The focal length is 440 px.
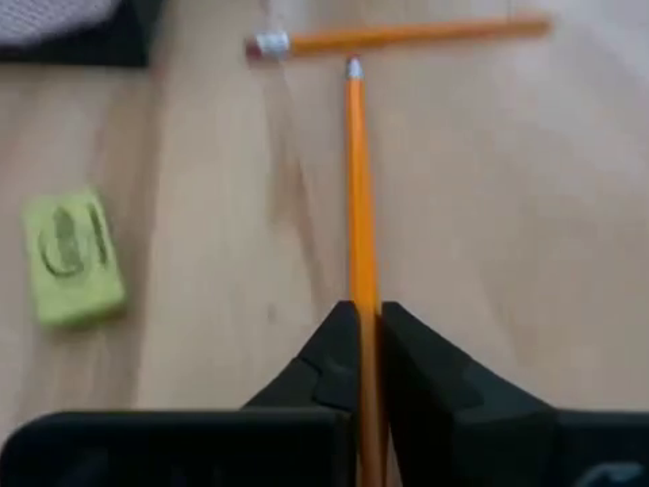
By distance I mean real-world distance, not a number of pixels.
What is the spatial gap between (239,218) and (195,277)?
0.025m

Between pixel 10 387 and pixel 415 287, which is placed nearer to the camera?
pixel 10 387

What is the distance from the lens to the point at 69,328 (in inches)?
4.24

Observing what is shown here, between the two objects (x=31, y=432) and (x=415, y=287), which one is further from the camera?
(x=415, y=287)

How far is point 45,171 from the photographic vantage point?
14.1 centimetres

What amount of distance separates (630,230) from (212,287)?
5.50 inches

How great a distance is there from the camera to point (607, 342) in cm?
11.9

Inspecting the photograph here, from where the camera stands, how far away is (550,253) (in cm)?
13.9

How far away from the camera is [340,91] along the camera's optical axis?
186 mm

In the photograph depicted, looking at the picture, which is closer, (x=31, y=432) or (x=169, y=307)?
(x=31, y=432)

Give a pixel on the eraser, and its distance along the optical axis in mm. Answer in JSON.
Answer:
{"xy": [76, 260], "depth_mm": 116}

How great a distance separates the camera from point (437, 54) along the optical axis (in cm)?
21.5

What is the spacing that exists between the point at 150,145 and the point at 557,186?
0.148 m

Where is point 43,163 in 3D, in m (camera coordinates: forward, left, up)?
(0.143, 0.093, 0.027)

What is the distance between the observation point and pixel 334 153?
160mm

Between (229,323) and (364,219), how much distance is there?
0.051 metres

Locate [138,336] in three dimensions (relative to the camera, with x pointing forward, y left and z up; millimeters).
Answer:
(108, 46, -23)

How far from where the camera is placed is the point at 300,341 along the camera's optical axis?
0.112 meters
